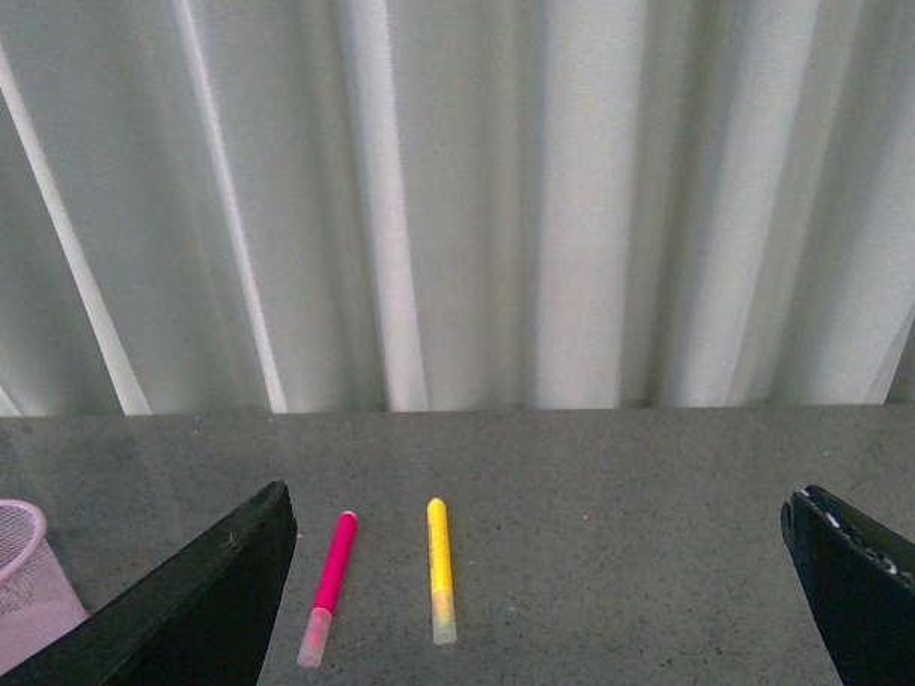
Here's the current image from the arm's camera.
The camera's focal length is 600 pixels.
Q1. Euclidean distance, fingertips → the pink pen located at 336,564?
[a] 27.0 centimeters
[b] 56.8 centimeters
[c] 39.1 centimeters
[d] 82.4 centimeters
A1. [c] 39.1 centimeters

